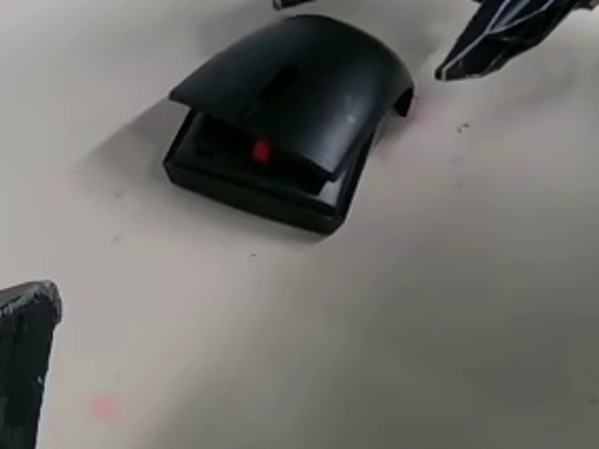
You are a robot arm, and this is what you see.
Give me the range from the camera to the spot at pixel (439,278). 0.251 metres.
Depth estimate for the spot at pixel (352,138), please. 0.259 metres.
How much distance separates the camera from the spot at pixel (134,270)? 0.225 metres.
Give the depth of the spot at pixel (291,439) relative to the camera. 0.189 metres.
